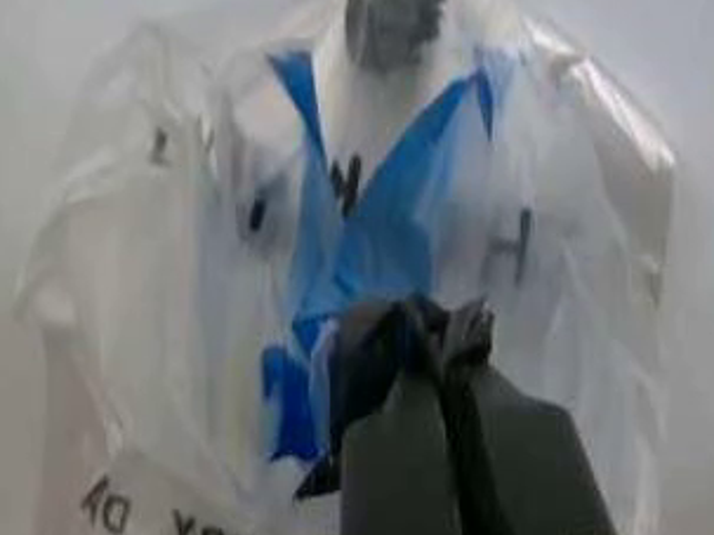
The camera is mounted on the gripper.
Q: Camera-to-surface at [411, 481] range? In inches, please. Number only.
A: 4.0
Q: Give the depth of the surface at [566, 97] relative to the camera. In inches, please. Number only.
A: 16.0
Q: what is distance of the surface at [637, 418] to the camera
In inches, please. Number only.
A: 16.0
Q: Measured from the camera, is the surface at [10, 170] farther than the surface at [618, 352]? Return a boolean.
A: True
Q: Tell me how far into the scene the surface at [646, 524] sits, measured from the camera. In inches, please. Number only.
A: 16.0
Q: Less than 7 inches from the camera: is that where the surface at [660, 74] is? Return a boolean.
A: False
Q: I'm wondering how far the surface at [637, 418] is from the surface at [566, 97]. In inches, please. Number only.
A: 5.3
